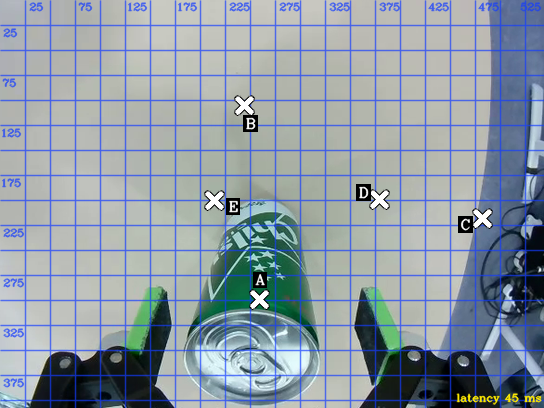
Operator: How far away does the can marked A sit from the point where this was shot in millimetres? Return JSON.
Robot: {"value_mm": 114}
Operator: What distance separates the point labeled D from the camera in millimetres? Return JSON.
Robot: {"value_mm": 237}
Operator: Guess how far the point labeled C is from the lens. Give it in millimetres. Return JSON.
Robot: {"value_mm": 1175}
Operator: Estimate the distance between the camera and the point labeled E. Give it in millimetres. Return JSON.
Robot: {"value_mm": 236}
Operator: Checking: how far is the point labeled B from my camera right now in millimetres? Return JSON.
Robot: {"value_mm": 216}
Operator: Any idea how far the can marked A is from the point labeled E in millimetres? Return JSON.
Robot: {"value_mm": 132}
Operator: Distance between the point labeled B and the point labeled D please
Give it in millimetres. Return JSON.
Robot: {"value_mm": 117}
